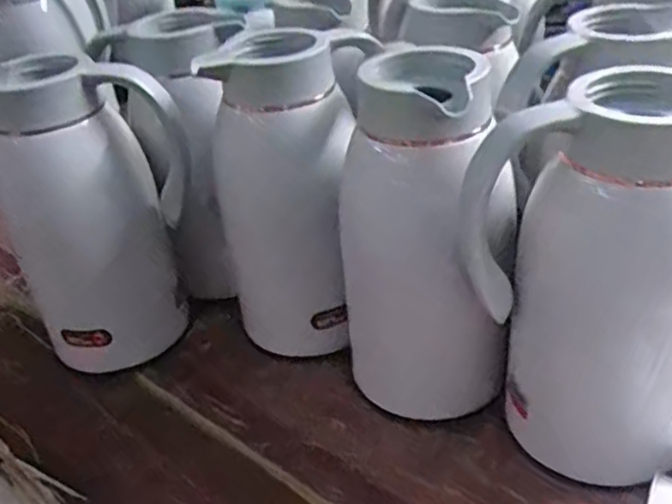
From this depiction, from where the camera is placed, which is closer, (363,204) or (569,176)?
(569,176)

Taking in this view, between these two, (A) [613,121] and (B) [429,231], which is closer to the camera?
(A) [613,121]

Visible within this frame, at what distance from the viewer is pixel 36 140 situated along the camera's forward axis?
0.550m

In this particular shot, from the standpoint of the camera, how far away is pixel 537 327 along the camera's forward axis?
0.475 m

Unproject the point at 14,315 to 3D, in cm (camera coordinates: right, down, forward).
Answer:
(-35.7, 7.0, 75.0)

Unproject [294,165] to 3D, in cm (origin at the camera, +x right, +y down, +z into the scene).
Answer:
(-3.4, -7.0, 55.4)

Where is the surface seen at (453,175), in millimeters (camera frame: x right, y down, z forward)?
(79, -52, 455)

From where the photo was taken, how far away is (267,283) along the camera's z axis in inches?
24.00

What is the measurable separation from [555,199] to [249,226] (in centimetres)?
26.5

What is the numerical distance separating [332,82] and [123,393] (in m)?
0.340

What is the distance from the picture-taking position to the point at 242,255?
1.988ft

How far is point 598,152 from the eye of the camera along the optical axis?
0.407m

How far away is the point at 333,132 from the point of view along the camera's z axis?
54.2cm

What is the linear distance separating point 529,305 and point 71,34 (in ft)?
2.560

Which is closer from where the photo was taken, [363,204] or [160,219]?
[363,204]

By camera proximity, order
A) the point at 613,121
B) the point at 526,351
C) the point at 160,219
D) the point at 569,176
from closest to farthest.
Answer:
the point at 613,121, the point at 569,176, the point at 526,351, the point at 160,219

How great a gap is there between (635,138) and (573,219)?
2.54 inches

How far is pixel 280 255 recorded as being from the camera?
59.4 cm

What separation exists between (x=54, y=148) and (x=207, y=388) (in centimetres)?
24.8

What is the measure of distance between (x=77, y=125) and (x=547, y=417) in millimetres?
430

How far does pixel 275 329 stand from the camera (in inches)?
24.60

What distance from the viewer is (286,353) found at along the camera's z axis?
63.0 centimetres

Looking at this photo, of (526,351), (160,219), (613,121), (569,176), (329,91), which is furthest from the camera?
(160,219)
